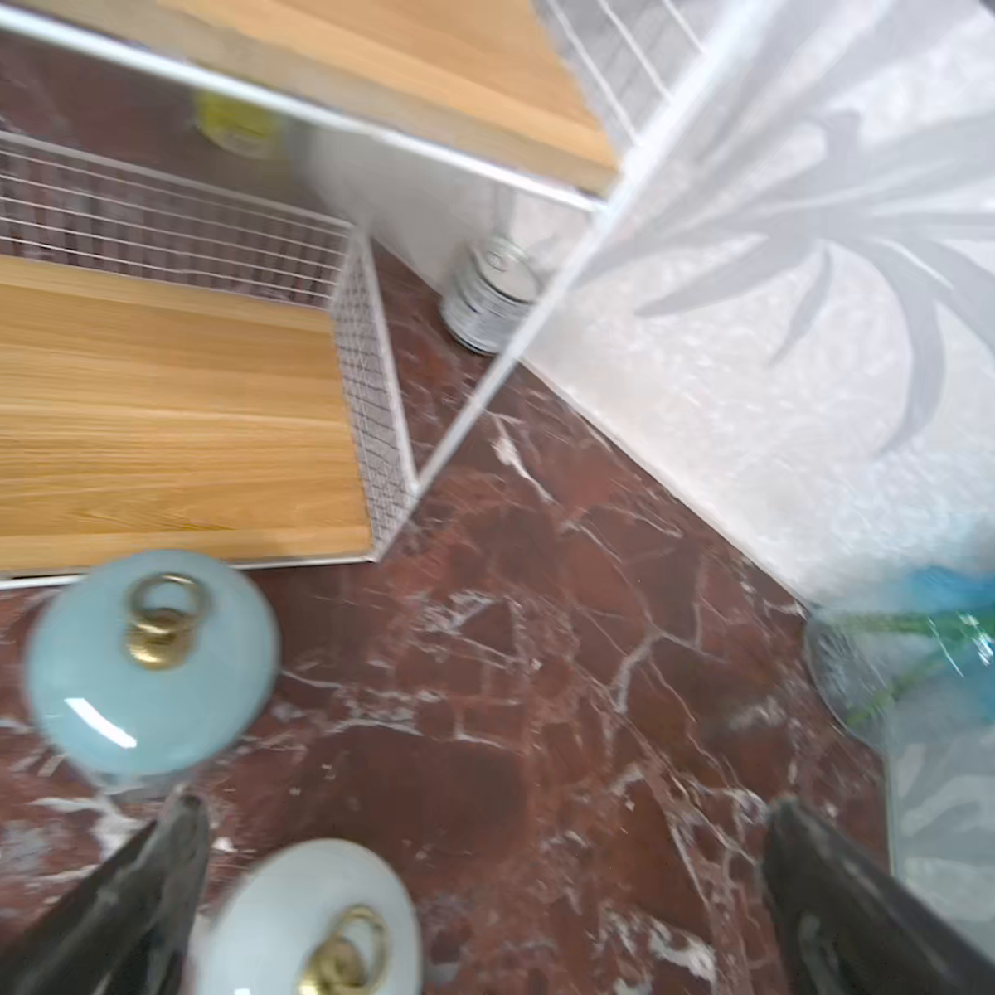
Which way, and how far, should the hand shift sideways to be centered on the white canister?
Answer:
61mm left.
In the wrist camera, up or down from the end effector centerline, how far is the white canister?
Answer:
116mm down.
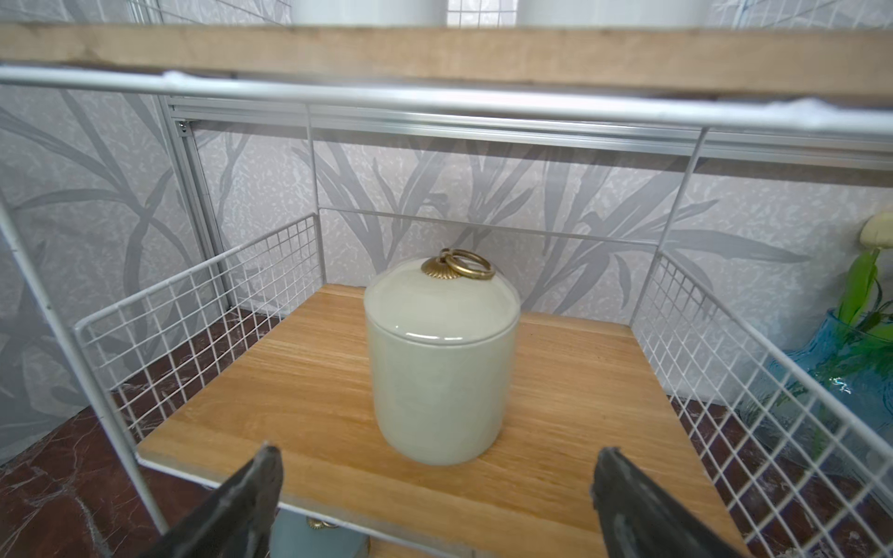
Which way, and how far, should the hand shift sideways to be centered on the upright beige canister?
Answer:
2mm right.
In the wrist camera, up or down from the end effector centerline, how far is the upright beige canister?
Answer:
1mm up.
